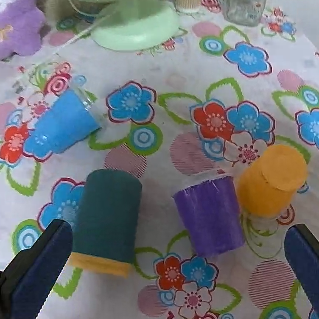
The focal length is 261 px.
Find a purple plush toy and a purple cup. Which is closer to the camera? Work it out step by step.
Purple plush toy: pixel (7, 1), depth ≈ 33.8 cm
Purple cup: pixel (210, 217), depth ≈ 24.1 cm
Compare the depths: 24.1 < 33.8
Closer to the camera: purple cup
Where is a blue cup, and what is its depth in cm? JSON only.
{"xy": [64, 126], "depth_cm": 29.7}
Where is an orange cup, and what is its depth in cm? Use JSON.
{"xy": [272, 181], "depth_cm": 23.5}
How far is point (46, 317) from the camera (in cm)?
22.9
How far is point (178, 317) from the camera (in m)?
0.240
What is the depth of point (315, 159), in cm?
33.8
